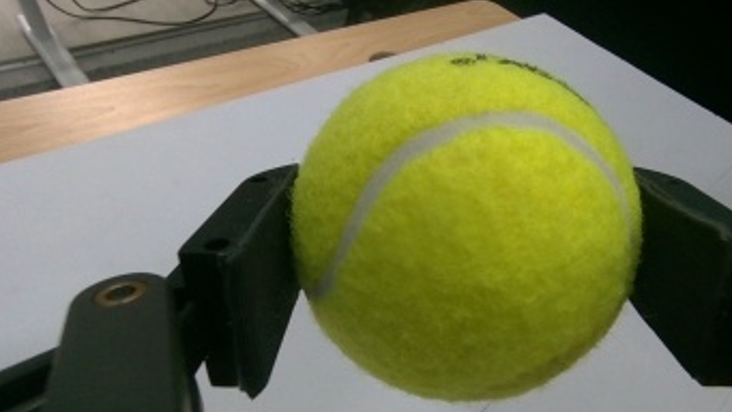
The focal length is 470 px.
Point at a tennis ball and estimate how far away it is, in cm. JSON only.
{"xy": [469, 207], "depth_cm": 5.9}
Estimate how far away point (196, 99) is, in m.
0.400
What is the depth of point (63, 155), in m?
0.304
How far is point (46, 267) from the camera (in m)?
0.249
